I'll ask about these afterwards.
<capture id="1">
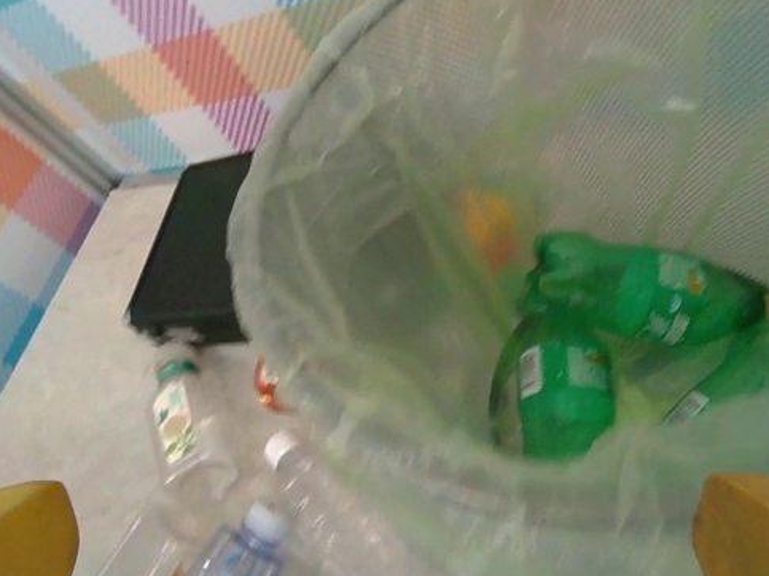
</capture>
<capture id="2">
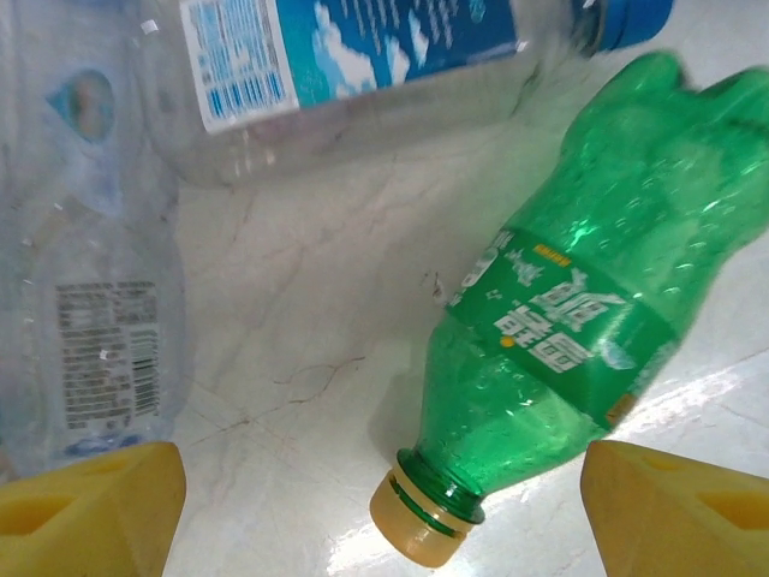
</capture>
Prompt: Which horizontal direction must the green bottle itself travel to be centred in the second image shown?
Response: left

